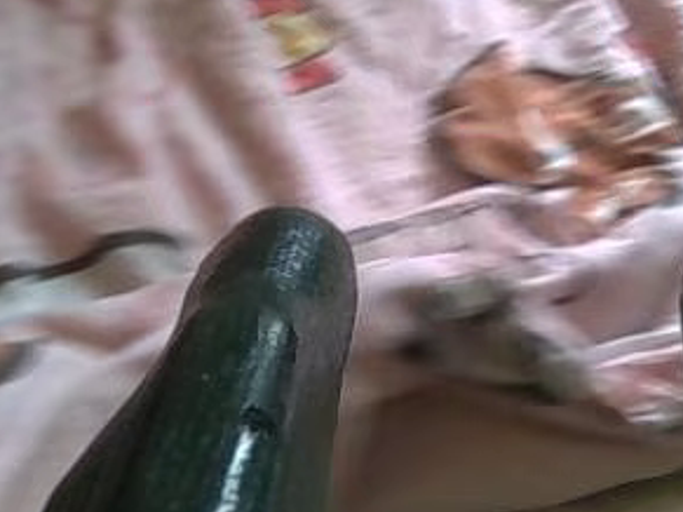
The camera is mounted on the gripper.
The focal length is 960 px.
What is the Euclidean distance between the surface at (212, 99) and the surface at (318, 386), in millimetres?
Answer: approx 552 mm
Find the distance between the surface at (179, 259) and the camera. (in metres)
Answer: Somewhere near 0.500 m.
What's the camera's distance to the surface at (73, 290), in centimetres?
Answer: It's 49.2 cm away.
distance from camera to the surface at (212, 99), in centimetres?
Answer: Somewhere near 61.7 cm.
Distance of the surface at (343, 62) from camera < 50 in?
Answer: Yes
